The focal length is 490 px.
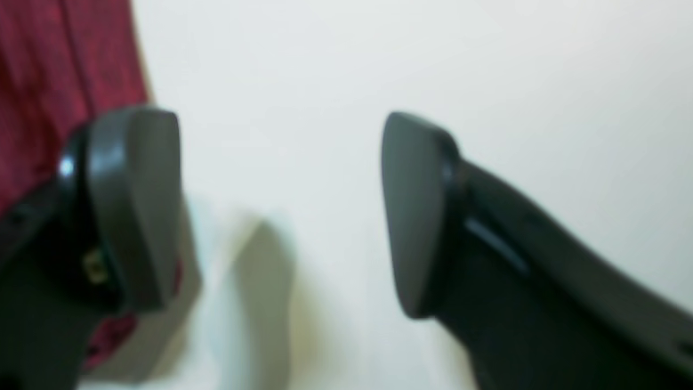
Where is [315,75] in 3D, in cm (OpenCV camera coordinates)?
(-1.0, -3.7, 15.1)

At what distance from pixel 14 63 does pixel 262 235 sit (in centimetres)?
8.4

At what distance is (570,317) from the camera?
0.211ft

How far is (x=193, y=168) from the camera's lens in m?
0.140

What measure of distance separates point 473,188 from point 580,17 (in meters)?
0.130

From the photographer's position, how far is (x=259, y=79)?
0.145 metres

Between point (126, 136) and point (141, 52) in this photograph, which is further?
point (141, 52)

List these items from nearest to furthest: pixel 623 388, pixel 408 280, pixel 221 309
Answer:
pixel 623 388 < pixel 408 280 < pixel 221 309

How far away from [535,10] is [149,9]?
129 millimetres

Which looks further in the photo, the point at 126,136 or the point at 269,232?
the point at 269,232

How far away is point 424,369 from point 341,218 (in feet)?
0.198

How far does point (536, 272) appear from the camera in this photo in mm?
69

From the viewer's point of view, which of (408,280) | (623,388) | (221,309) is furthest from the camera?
(221,309)

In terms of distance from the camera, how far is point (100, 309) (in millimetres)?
87

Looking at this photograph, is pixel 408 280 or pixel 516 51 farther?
pixel 516 51

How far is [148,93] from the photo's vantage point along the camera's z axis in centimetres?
13.4

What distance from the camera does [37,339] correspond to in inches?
2.73

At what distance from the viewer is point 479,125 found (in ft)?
0.562

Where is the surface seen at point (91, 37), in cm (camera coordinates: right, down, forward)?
(-7.1, -4.4, 12.6)

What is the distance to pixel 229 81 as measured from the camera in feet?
0.465

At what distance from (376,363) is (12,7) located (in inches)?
5.98

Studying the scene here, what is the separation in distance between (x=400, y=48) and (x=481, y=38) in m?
0.030

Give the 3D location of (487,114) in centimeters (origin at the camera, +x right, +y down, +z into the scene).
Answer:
(4.7, -2.7, 17.2)
